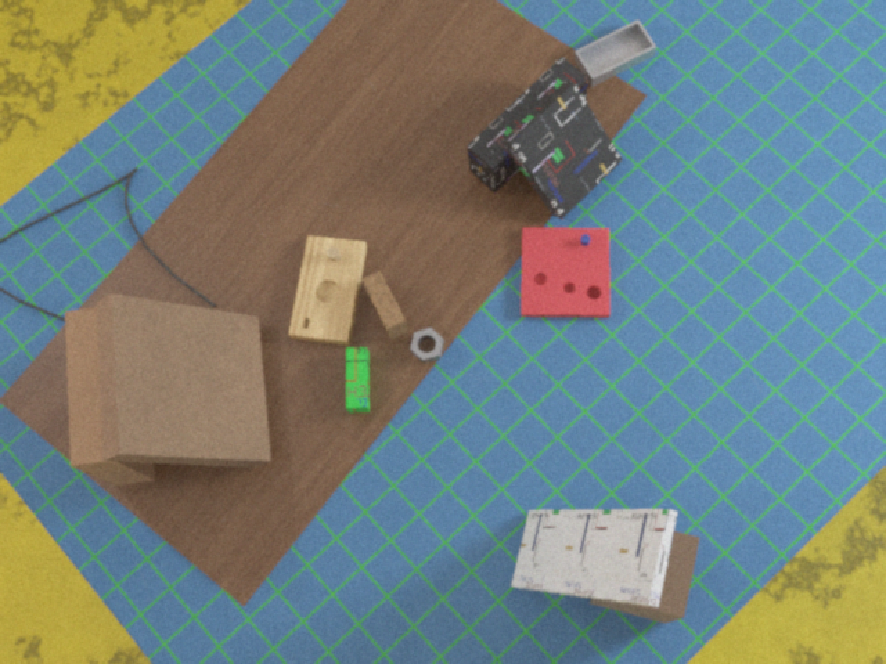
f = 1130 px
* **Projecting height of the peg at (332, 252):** 1.1 cm
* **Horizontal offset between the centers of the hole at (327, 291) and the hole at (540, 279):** 18.7 cm
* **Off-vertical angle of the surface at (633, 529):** 27°
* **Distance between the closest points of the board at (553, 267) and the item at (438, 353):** 7.1 cm
